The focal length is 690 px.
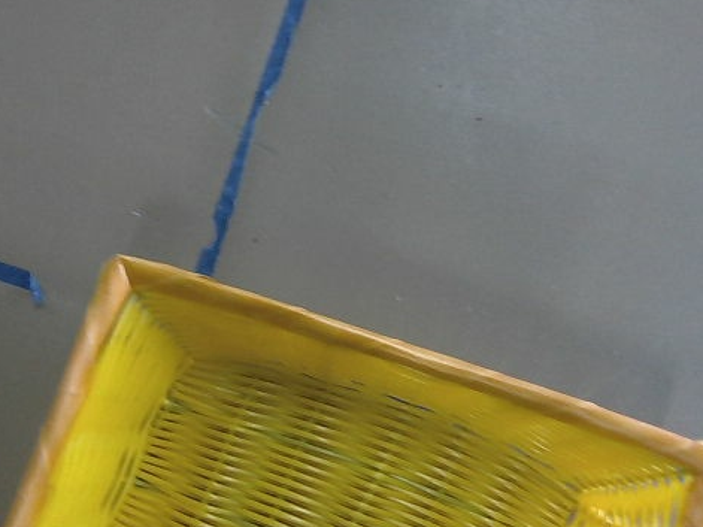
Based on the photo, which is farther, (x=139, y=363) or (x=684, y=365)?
(x=684, y=365)

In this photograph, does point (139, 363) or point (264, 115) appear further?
point (264, 115)

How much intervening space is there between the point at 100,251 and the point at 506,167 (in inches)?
8.86

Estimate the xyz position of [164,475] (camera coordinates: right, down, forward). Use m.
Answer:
(-0.095, 0.109, 0.349)

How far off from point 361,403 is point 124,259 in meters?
0.140

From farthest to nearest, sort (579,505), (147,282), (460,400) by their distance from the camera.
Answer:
(579,505) > (460,400) > (147,282)

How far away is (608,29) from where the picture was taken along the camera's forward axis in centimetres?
38.5

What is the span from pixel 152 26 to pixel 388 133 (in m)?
0.145

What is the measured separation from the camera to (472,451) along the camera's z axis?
353mm

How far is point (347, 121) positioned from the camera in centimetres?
38.0

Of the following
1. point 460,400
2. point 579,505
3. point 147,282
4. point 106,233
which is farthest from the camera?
point 106,233

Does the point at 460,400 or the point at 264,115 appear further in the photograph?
the point at 264,115

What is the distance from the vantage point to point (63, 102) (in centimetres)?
38.0

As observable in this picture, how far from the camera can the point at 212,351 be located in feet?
1.133

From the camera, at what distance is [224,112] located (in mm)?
380

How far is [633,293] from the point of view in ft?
1.219

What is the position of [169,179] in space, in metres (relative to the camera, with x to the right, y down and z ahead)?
(-0.100, -0.046, 0.376)

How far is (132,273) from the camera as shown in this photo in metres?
0.301

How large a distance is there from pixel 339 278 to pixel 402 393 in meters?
0.071

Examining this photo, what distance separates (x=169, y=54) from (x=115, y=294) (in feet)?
0.506

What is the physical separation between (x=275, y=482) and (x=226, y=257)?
12.1 centimetres

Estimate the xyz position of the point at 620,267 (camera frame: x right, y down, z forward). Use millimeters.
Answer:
(143, 2, 373)

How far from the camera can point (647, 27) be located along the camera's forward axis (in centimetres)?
38.6
